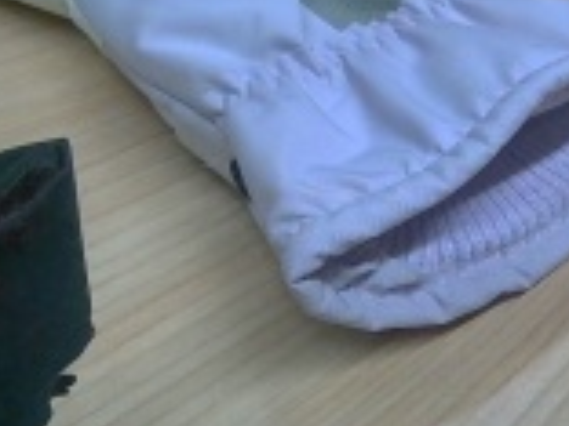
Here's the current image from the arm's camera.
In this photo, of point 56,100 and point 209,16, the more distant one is point 56,100.
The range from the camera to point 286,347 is 159 mm.
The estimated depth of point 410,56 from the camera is 173 mm.
